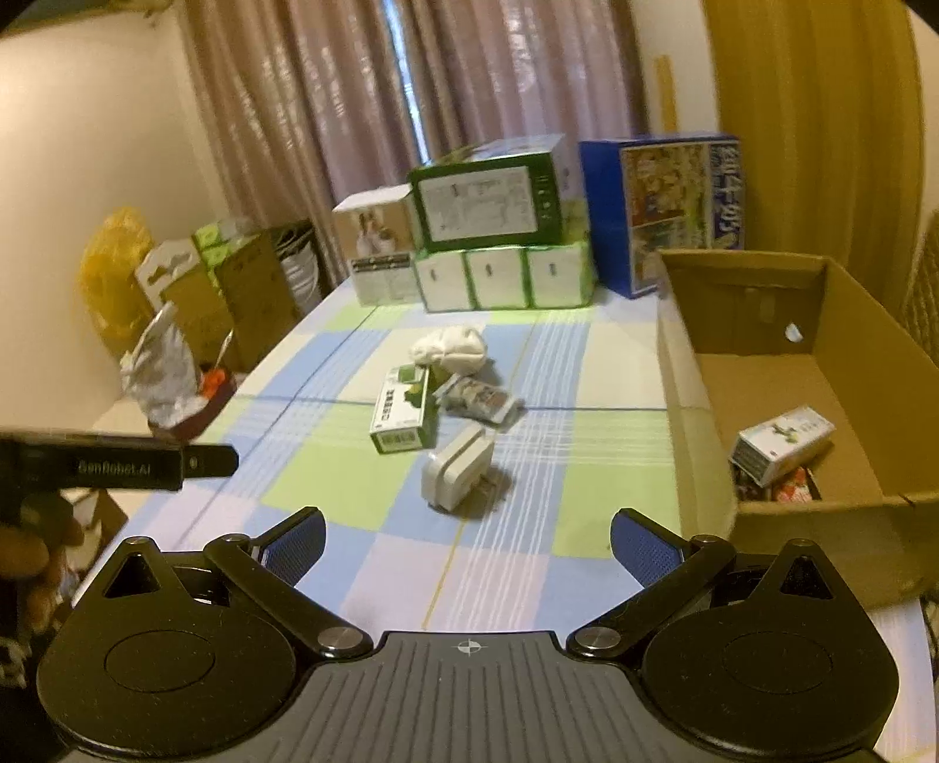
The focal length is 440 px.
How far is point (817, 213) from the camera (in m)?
0.566
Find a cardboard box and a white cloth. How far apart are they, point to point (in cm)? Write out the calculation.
Cardboard box: at (653, 192), depth ≈ 50.7 cm
White cloth: at (458, 348), depth ≈ 47.2 cm
Gap in the image plane ≈ 34.5 cm
Depth gap = 50.7 - 47.2 = 3.5 cm
Total distance = √(gap in the image plane² + depth gap²) = √(34.5² + 3.5²) = 34.7 cm
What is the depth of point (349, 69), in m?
1.240
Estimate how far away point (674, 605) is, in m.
0.064
